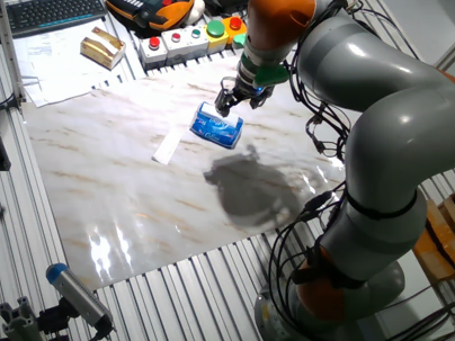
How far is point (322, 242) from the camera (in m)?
0.952
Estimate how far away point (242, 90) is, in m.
1.216
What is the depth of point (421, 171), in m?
0.721
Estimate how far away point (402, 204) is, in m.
0.776
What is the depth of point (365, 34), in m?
0.844
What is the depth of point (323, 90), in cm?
86.4
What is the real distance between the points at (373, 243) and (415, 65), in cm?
29.5
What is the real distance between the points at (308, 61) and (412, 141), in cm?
25.2
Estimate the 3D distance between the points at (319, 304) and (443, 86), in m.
0.446
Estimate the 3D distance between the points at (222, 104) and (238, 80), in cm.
7.4
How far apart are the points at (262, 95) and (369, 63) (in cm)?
49.9
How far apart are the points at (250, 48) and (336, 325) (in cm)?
58.5
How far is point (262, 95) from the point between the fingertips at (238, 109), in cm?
7.5
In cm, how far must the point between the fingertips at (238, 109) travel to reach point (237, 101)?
8.0
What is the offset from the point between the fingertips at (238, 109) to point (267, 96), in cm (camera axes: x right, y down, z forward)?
6.9, -3.0, -3.8
